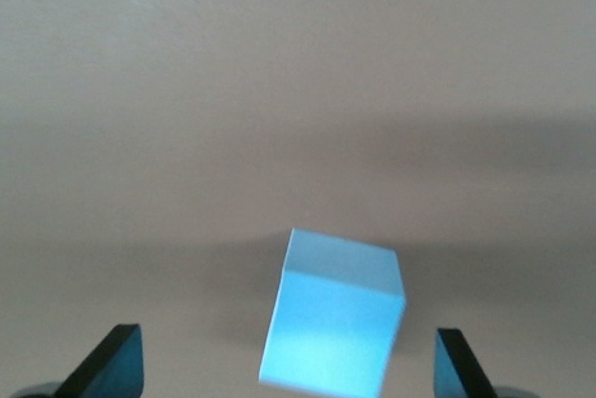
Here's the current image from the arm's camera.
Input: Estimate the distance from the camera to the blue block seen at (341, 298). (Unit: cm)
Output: 23.3 centimetres.
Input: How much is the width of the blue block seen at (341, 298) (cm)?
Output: 5.8 centimetres.
